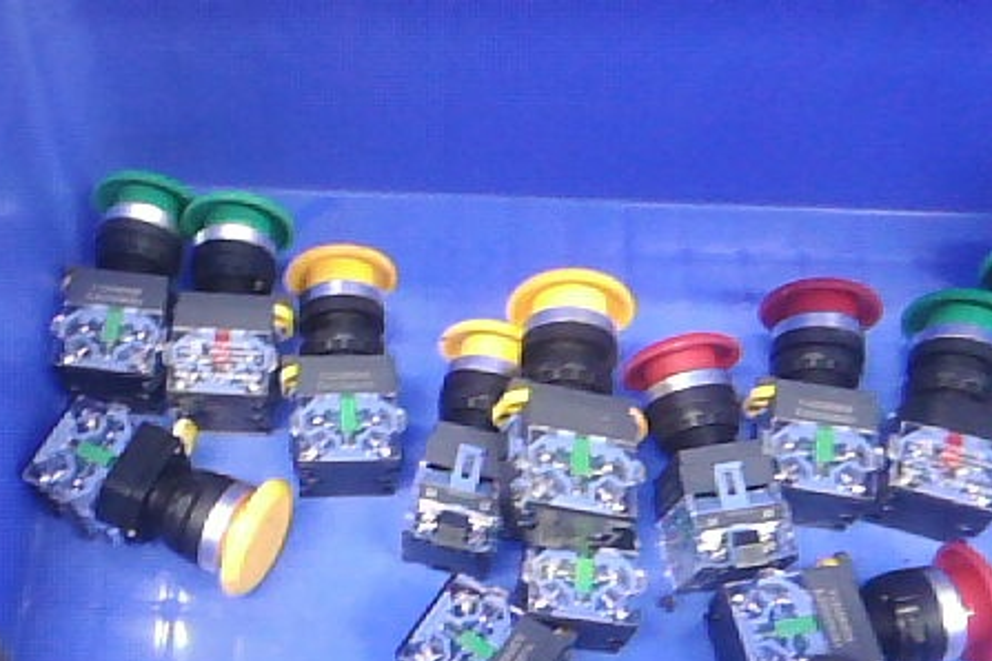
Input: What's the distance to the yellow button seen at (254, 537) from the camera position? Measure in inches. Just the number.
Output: 12.9
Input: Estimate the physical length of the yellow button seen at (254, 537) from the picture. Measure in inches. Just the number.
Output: 1.5
